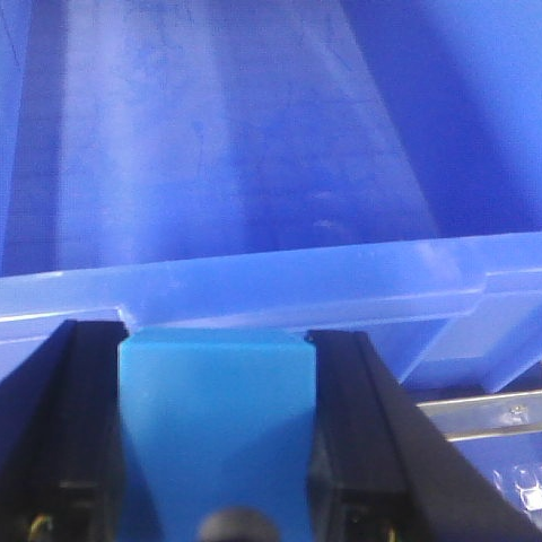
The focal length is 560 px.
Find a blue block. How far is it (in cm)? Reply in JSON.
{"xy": [218, 401], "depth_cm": 9.5}
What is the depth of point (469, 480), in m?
0.071
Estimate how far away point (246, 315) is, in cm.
17.9
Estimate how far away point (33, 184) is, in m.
0.420
